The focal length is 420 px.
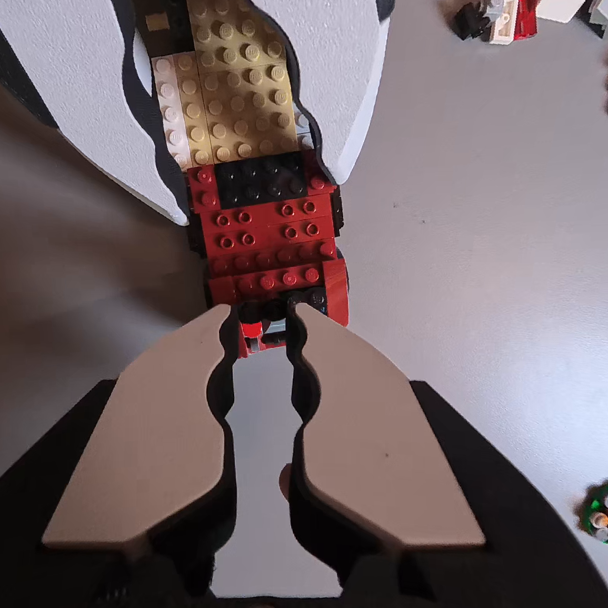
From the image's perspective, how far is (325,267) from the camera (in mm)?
152

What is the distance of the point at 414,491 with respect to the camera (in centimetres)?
7.0

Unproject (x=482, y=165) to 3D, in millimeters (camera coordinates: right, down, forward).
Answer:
(75, -57, 195)

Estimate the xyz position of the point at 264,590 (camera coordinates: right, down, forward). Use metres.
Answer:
(-0.021, 0.146, 0.201)

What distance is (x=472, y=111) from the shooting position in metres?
0.193

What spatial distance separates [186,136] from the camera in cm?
15.8

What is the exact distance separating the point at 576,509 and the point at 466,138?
18.8cm

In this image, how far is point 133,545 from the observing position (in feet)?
0.189

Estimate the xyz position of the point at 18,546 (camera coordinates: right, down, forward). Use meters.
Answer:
(-0.042, 0.036, 0.056)

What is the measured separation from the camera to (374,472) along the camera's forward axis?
73mm

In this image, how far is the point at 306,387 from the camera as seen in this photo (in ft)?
0.326

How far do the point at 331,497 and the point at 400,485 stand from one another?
1.2cm

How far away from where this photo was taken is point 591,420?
0.216 m

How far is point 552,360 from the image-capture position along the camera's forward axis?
0.210 meters
